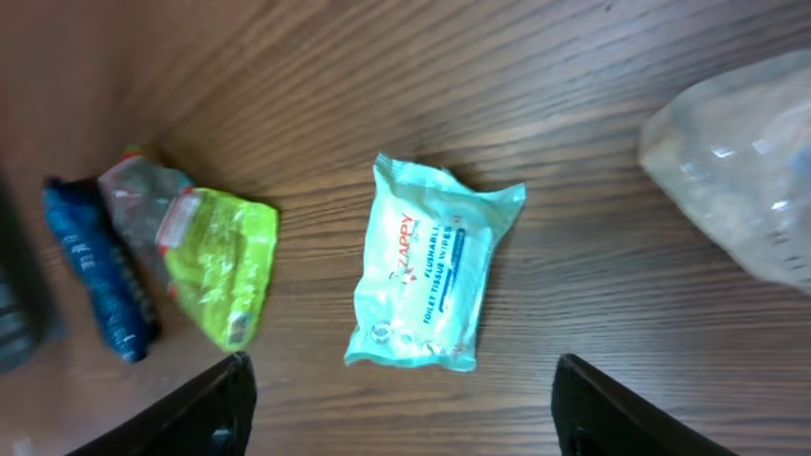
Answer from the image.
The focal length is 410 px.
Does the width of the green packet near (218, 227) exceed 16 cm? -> no
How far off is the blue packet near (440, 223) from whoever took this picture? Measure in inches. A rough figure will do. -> 8
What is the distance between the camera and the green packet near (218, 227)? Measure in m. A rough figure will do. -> 0.31
